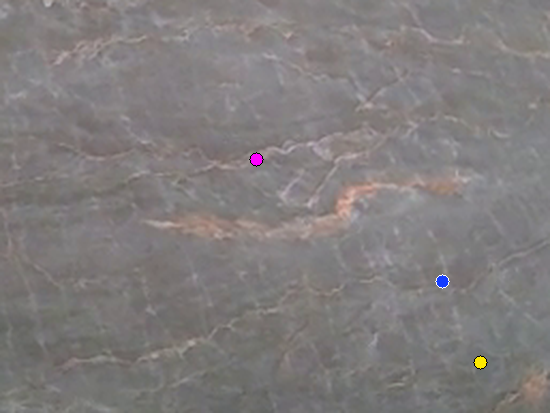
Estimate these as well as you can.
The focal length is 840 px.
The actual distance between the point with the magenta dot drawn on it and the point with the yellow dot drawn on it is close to 5 inches.
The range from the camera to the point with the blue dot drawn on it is 16 inches.
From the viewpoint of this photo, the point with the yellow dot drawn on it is 15 inches away.
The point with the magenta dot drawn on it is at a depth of 15 inches.
